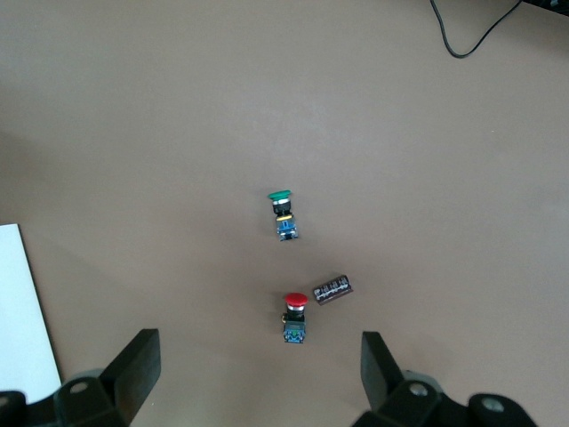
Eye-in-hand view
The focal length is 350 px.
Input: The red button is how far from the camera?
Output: 0.568 meters
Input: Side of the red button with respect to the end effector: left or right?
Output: right
